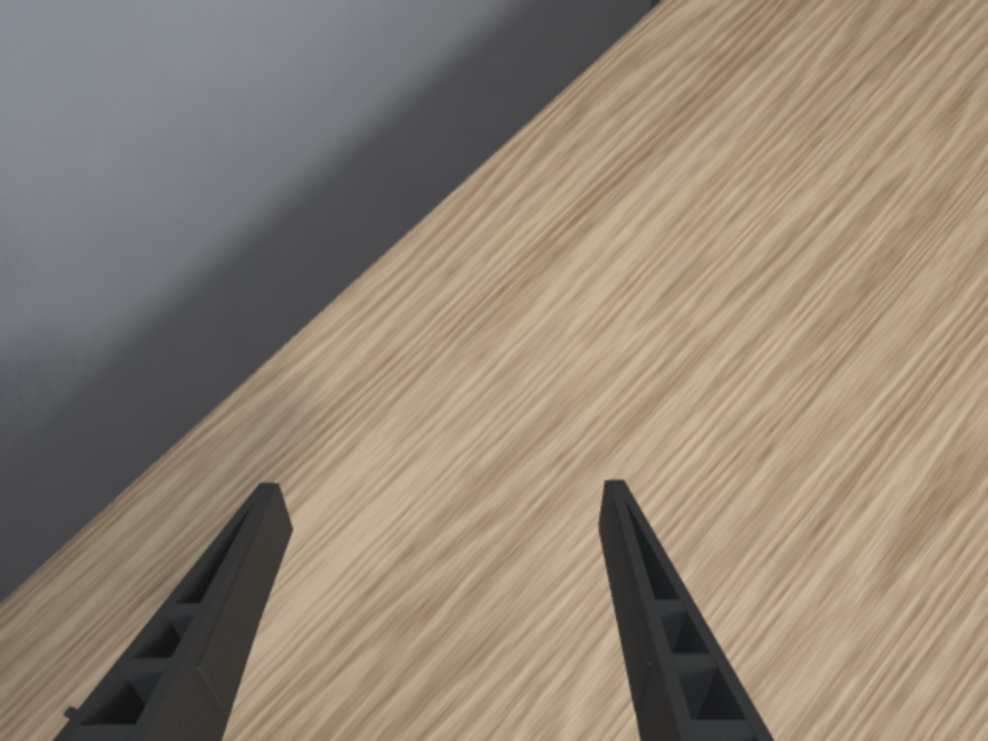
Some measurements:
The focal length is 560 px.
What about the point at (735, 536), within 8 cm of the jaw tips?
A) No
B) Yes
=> A
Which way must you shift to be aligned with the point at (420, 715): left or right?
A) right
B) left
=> B
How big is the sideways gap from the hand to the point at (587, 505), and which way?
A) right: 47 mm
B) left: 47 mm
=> A
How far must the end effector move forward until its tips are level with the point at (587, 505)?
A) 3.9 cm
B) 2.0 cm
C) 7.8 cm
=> C
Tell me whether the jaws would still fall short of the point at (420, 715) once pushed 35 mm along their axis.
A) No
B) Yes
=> A
